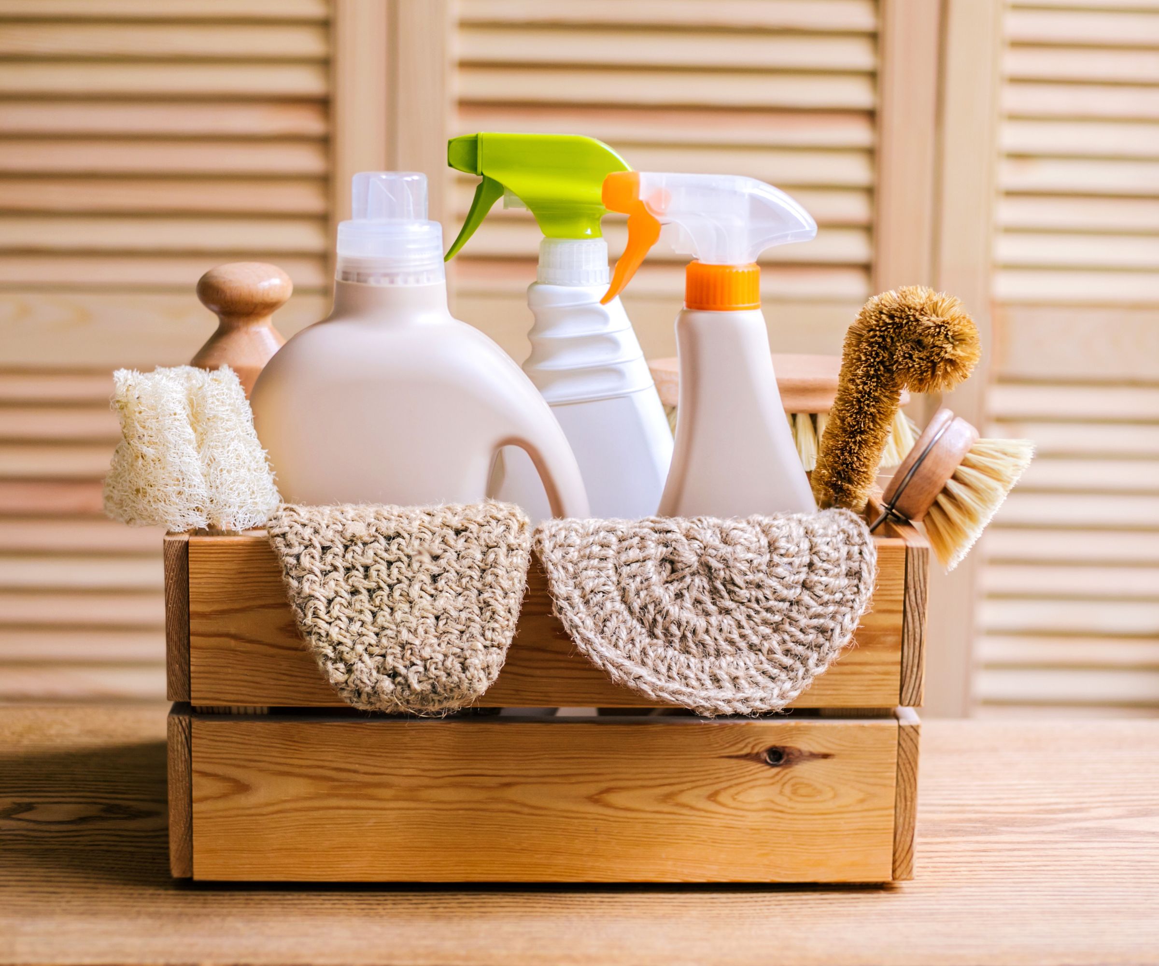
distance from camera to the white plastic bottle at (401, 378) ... 0.767 metres
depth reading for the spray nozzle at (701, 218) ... 0.771 metres
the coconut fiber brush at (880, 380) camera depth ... 0.777 metres
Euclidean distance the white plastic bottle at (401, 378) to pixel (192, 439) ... 0.096 metres
